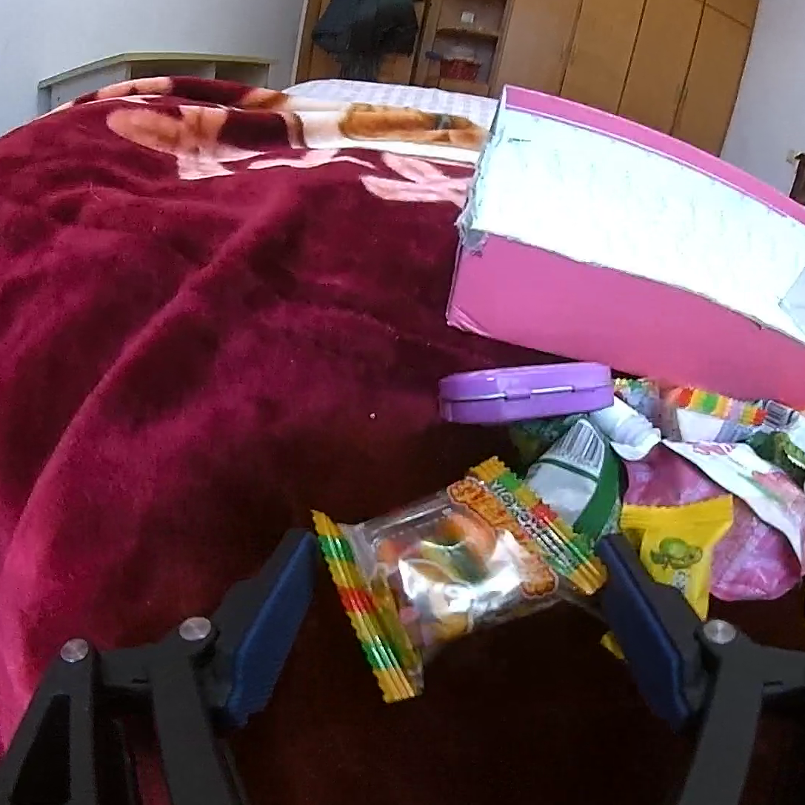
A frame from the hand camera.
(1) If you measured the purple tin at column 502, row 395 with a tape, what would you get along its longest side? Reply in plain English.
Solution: Looks like 2.2 in.
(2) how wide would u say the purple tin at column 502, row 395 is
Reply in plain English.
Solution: 0.6 in
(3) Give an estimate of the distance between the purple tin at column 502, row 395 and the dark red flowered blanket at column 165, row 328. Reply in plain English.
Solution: About 4.8 in.
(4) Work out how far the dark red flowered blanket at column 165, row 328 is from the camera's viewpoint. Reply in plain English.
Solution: Looks like 5.4 in.
